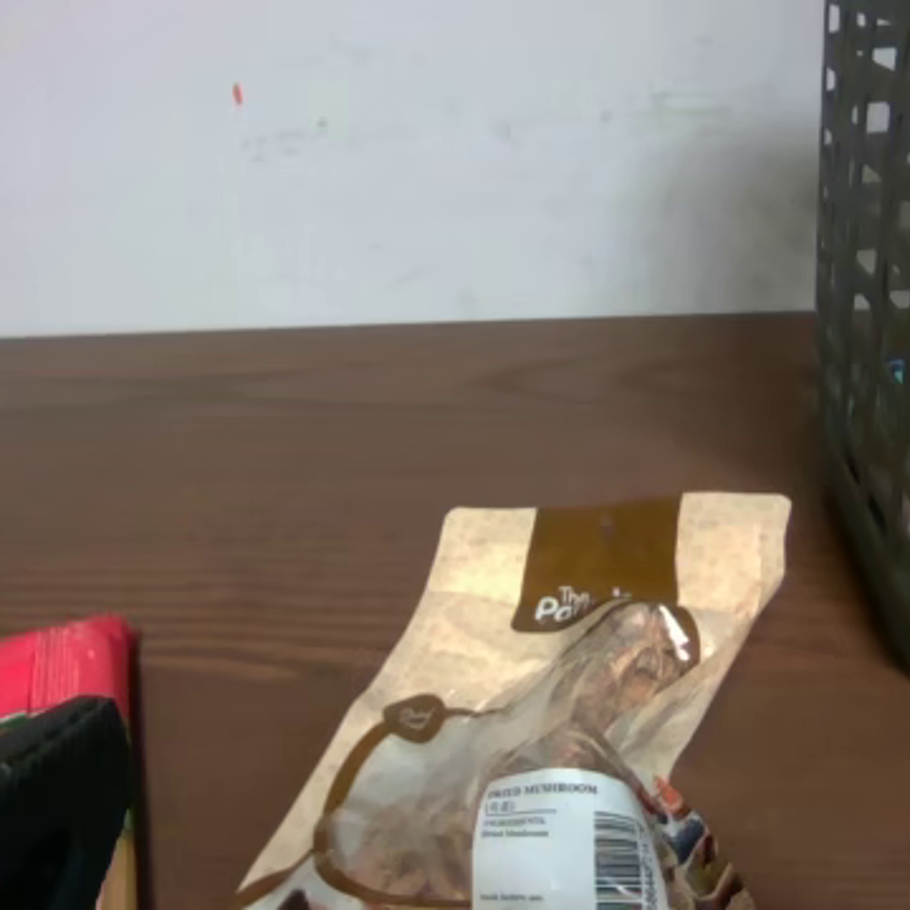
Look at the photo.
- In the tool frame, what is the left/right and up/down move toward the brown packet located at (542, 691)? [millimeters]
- right by 9 mm, down by 127 mm
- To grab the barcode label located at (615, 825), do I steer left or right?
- right
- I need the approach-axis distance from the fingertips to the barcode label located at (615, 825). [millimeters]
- approx. 76 mm
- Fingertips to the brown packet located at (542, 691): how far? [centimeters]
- approx. 19.7 cm
